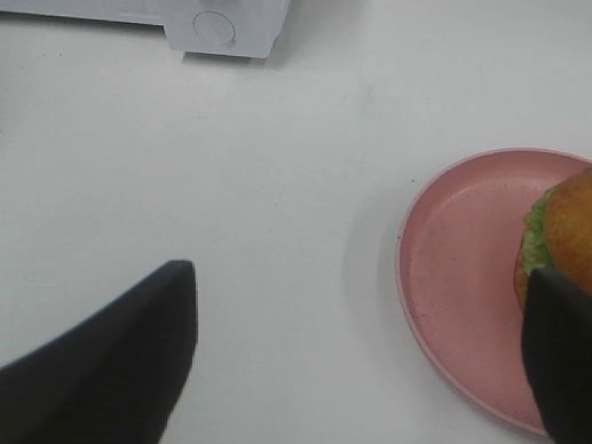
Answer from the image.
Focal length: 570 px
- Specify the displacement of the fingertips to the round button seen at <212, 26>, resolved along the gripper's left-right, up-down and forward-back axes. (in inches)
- left: 5 in / up: 0 in / forward: 15 in
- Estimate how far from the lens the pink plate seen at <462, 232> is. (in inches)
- 16 in
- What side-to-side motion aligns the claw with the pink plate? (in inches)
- right: 3 in
